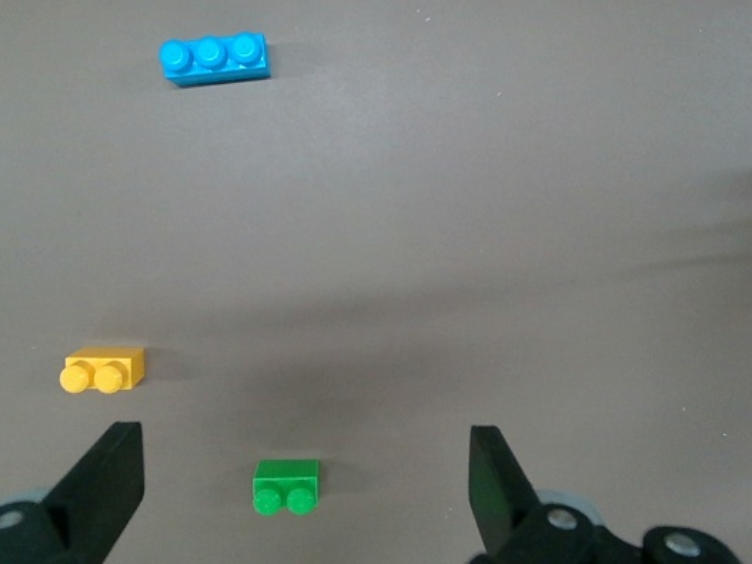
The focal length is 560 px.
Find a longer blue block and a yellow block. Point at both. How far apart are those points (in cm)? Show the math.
Longer blue block: at (214, 57), depth ≈ 49.1 cm
Yellow block: at (109, 370), depth ≈ 51.0 cm
Difference in the image plane ≈ 30.1 cm
Depth difference = 51.0 - 49.1 = 1.9 cm
Straight-line distance = √(difference in the image plane² + depth difference²) = √(30.1² + 1.9²) = 30.2 cm
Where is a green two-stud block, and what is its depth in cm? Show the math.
Location: (284, 481)
Opposite edges: (253, 487), (317, 487)
Size in pixels = 317 - 253 = 64 px
Physical size ≈ 6.2 cm
Distance from the camera = focal length · physical size / size in pixels = 560 · 6.2 / 64 = 54.2 cm
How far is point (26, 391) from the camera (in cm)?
56.0
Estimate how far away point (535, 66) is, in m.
0.550
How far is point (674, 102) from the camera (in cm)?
55.6
